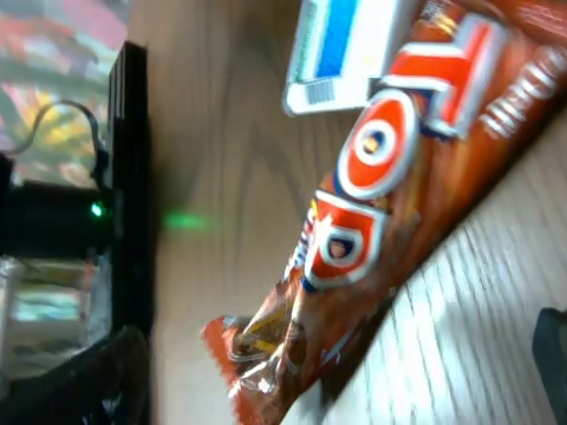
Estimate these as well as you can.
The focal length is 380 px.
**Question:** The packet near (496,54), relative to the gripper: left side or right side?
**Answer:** Right.

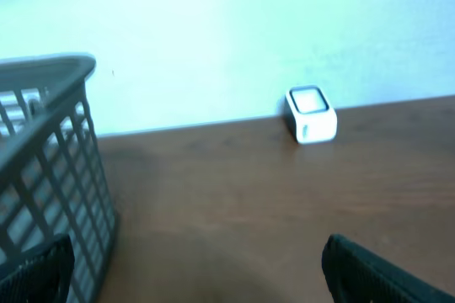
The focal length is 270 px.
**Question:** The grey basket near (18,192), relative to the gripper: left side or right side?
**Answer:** Left.

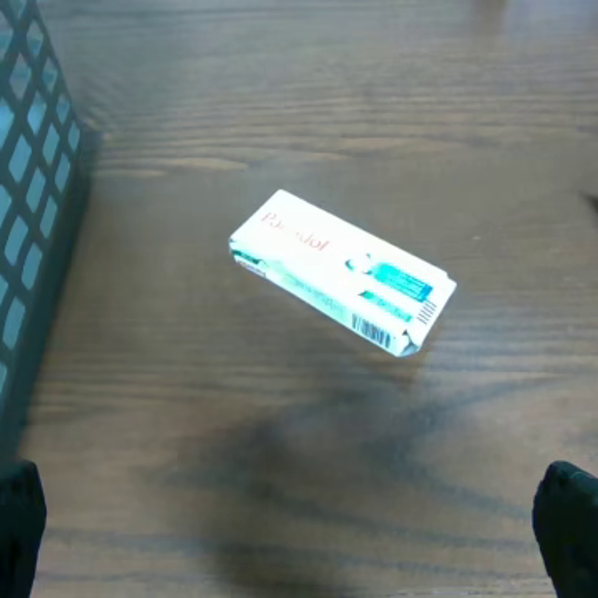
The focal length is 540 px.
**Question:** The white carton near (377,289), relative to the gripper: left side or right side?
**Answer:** Right.

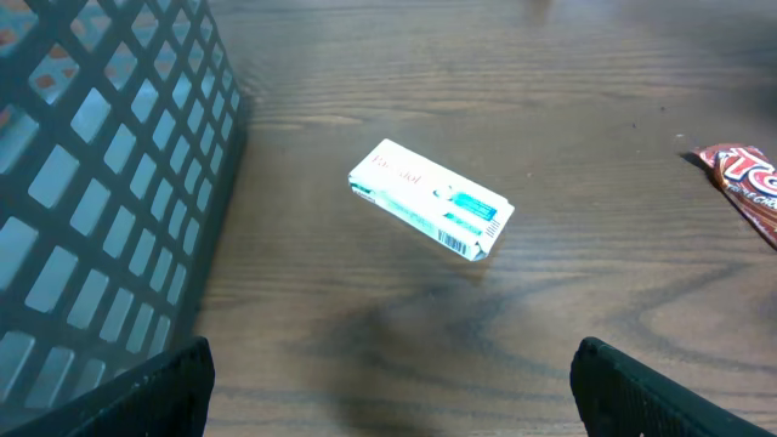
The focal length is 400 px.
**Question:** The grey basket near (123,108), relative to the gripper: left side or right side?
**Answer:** Left.

